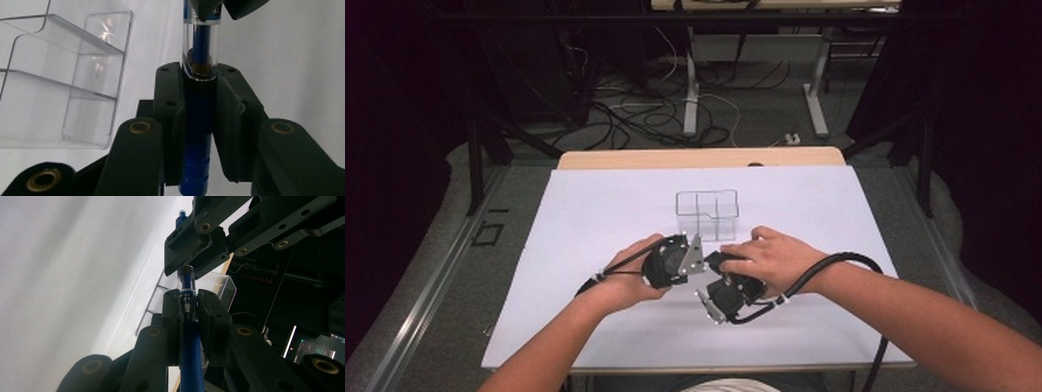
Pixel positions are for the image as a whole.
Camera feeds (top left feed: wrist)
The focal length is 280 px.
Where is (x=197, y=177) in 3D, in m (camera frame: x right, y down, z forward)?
(0.009, 0.028, 0.097)

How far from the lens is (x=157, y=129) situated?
0.233ft

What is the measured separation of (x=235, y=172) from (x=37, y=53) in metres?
0.138

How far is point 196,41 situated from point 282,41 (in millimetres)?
123

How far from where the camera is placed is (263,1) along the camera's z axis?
0.255 ft

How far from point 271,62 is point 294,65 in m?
0.016

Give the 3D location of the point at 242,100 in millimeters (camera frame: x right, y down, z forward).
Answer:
(21, 1, 81)

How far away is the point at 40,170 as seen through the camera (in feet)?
0.204

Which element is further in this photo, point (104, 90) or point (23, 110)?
point (104, 90)

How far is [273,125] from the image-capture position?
0.075 m

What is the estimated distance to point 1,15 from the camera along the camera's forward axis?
7.90 inches

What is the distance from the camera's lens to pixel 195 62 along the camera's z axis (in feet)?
0.305

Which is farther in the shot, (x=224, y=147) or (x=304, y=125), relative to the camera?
(x=304, y=125)

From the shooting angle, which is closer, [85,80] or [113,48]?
[85,80]

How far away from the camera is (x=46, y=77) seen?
0.173 metres

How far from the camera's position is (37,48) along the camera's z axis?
0.539 feet

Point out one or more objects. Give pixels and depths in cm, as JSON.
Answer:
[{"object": "blue pen", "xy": [196, 140], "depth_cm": 9.7}]

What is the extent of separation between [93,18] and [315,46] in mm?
159
